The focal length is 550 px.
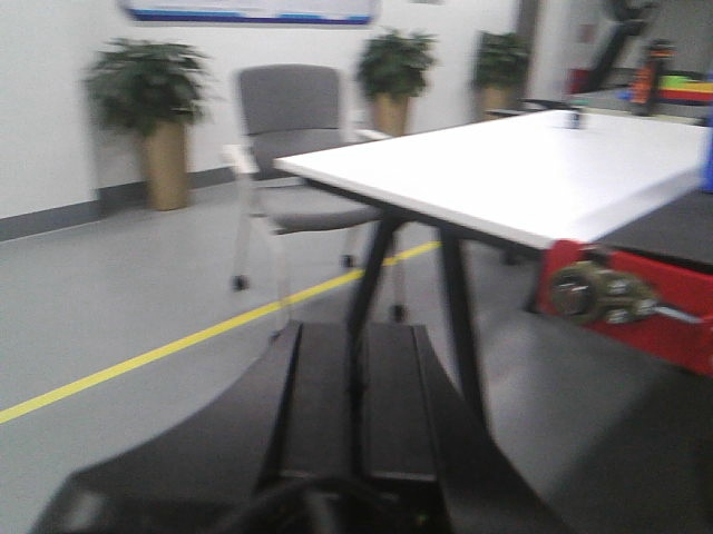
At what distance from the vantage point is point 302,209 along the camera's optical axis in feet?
5.949

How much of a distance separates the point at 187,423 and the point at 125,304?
7.104ft

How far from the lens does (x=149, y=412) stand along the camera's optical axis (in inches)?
59.22

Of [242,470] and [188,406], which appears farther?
[188,406]

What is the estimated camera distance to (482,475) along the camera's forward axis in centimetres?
7.6

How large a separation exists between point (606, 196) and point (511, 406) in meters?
0.856

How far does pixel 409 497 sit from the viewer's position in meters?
0.077

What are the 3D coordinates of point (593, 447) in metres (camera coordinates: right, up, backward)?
(0.640, -0.530, -1.430)

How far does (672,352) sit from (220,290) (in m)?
1.808

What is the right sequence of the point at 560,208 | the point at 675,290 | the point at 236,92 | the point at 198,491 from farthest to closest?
the point at 236,92 > the point at 560,208 > the point at 675,290 > the point at 198,491

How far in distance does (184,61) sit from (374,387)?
3.186 m

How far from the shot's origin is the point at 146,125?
9.614 feet

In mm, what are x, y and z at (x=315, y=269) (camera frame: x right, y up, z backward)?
(-123, -119, -2391)

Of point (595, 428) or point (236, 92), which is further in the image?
point (236, 92)

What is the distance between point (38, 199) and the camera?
2761 mm

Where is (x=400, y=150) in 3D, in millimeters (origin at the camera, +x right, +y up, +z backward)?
(132, 215, -1291)

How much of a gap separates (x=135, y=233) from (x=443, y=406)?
2961mm

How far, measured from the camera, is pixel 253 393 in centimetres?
8.8

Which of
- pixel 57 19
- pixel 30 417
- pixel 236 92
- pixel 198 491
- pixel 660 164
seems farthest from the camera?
pixel 57 19

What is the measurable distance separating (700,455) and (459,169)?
1.016 m

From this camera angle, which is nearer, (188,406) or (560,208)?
(560,208)

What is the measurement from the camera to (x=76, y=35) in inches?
114.05

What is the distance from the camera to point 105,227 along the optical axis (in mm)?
2939
